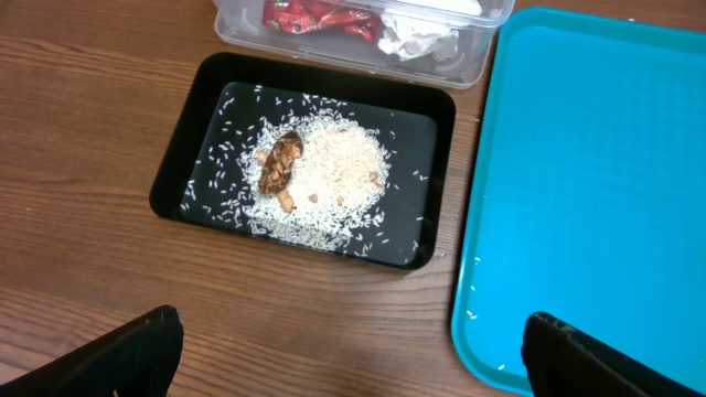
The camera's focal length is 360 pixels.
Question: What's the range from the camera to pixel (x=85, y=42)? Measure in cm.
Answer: 43.3

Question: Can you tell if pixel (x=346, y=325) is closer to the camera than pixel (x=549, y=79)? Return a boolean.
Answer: True

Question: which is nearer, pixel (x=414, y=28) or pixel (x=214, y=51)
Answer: pixel (x=414, y=28)

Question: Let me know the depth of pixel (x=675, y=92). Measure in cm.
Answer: 39.1

